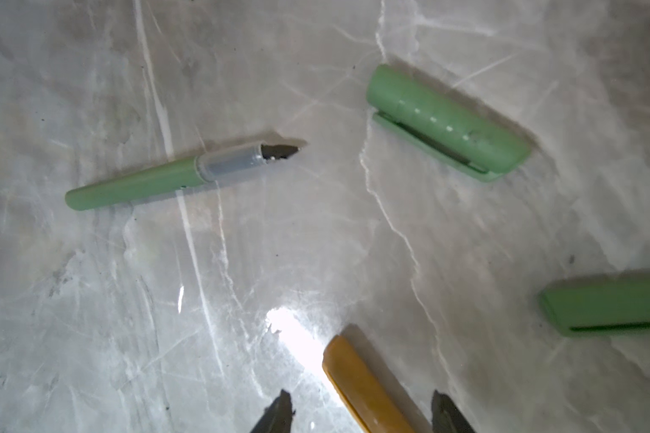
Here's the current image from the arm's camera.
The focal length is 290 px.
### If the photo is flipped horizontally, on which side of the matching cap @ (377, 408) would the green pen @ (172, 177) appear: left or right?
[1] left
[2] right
[2] right

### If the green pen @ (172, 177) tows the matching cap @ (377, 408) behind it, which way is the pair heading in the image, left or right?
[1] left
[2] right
[1] left

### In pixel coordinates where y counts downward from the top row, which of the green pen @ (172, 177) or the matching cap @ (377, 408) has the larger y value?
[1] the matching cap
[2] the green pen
[1] the matching cap

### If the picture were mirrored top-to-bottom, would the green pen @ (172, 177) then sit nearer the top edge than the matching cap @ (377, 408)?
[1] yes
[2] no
[2] no

